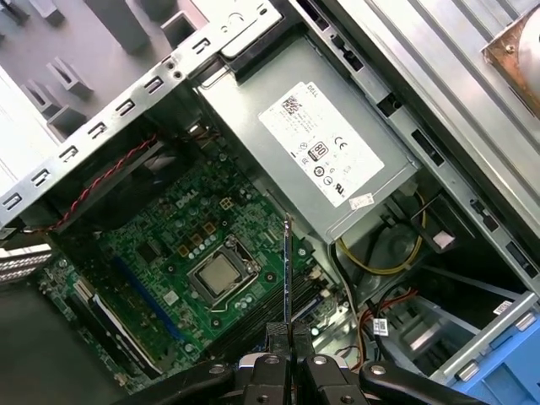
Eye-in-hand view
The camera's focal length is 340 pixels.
Not the length, the width: how wide is the white tag near (323, 143)?
=> 0.042 m.
Whats the length of the white tag near (323, 143)
=> 0.077 m.
Distance of the motherboard near (173, 290) from the lens?
=> 0.354 m.
